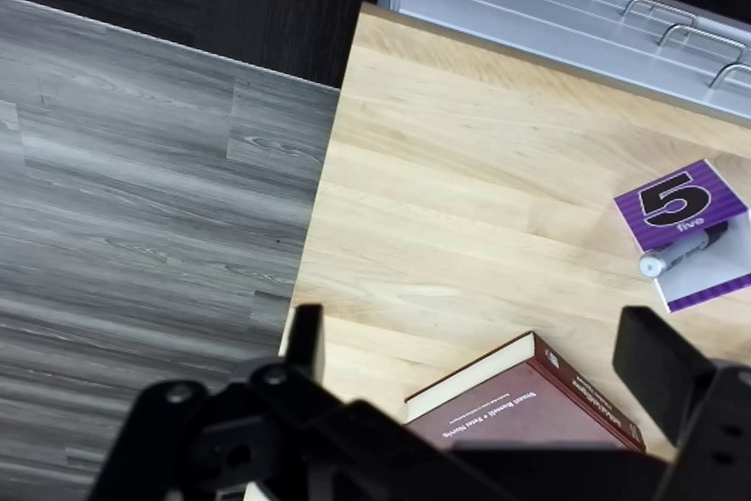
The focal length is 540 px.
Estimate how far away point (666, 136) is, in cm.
46.0
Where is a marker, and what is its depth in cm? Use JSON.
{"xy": [664, 257], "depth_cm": 42.0}
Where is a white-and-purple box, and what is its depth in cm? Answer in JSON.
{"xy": [684, 202], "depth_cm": 44.8}
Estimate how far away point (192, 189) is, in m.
1.52
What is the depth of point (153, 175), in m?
1.50
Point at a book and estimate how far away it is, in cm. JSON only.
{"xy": [516, 398], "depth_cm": 61.8}
